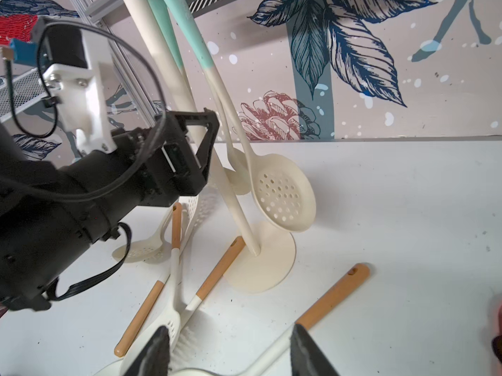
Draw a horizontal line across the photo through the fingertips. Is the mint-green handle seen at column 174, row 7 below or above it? above
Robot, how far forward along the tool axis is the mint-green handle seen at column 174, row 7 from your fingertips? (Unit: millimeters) roughly 198 mm
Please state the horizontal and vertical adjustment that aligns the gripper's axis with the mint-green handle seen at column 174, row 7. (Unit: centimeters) left by 4.9 cm and up by 13.7 cm
